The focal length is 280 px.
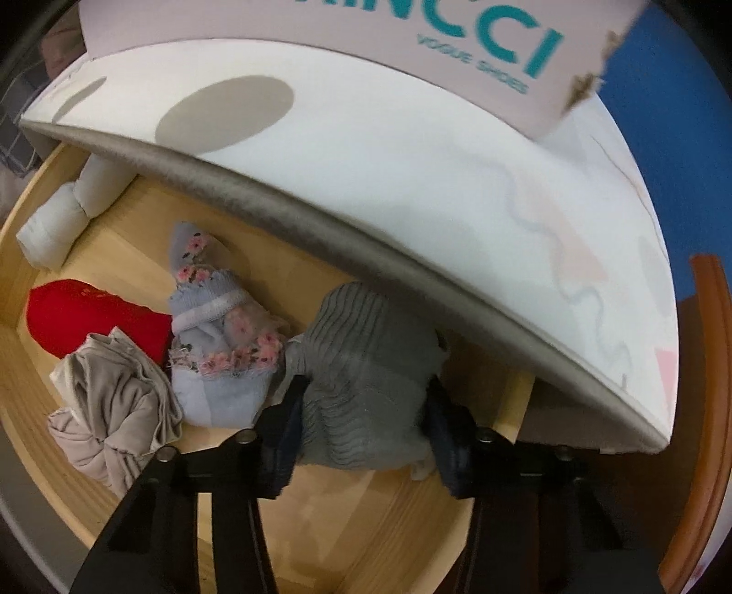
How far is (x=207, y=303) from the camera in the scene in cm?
14.8

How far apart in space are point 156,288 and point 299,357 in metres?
0.151

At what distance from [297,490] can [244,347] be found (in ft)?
0.357

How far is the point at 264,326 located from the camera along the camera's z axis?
155mm

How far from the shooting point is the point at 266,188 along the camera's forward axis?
0.204ft

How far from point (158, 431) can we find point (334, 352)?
160 millimetres

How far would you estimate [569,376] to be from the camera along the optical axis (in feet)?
0.222

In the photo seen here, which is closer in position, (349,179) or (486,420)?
(349,179)

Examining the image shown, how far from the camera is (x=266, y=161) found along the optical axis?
0.209 feet

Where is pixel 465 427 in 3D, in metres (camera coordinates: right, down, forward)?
(0.035, 0.039, 0.081)

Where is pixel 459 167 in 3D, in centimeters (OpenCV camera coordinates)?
(3.1, -4.4, 7.4)

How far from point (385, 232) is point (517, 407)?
0.124 meters

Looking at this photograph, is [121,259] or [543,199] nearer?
[543,199]

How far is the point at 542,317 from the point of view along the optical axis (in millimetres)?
68

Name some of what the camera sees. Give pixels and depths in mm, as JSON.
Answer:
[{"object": "grey underwear", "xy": [366, 337], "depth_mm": 110}]

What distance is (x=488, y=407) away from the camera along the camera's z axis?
0.448 ft

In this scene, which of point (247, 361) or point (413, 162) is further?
point (247, 361)

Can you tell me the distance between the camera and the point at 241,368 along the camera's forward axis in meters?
0.144
